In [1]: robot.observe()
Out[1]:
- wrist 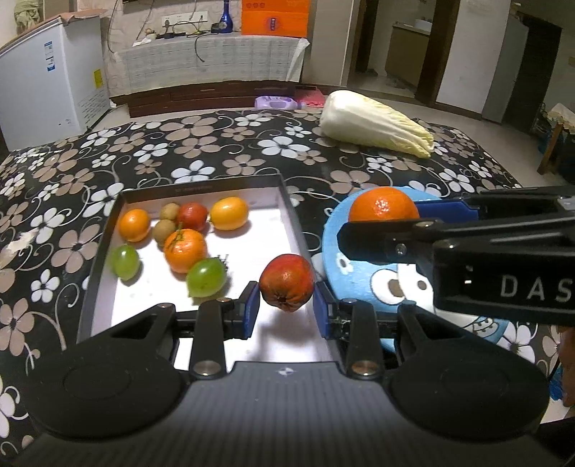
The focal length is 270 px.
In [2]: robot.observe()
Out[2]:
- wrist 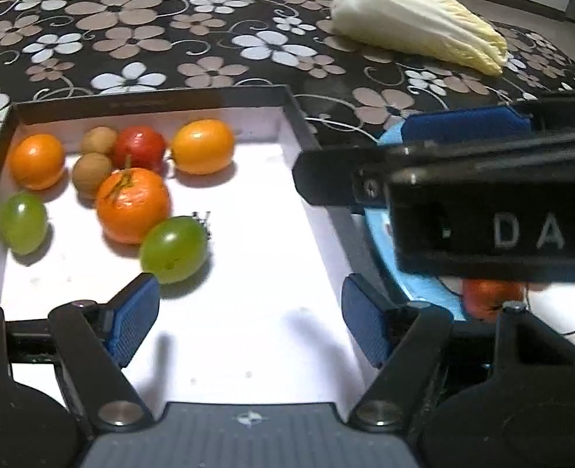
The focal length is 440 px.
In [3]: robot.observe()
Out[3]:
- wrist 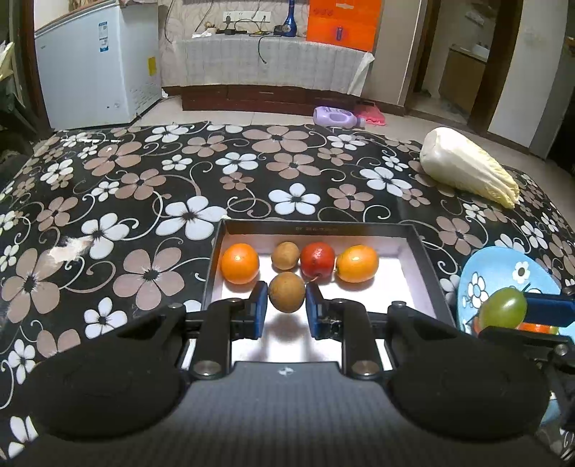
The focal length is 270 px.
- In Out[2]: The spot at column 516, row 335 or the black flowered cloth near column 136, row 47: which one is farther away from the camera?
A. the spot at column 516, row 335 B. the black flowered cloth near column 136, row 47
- B
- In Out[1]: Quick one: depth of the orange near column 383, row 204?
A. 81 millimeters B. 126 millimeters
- B
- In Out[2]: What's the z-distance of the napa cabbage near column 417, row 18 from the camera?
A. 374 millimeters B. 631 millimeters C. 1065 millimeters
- A
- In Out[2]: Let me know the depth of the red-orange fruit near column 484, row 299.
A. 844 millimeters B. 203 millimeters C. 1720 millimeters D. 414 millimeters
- B
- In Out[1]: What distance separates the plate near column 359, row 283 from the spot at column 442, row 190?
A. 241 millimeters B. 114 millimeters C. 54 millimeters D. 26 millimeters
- A
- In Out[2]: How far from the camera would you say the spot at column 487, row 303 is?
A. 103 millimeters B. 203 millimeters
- B
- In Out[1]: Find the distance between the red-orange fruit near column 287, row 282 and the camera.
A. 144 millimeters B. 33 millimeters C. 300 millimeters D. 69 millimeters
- A
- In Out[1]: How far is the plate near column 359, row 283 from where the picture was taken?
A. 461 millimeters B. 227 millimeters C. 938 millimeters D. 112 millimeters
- B
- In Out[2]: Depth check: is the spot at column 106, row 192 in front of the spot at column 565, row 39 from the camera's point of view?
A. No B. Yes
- B
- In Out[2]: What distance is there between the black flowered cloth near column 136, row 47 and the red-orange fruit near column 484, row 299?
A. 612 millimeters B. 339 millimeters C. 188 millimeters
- B
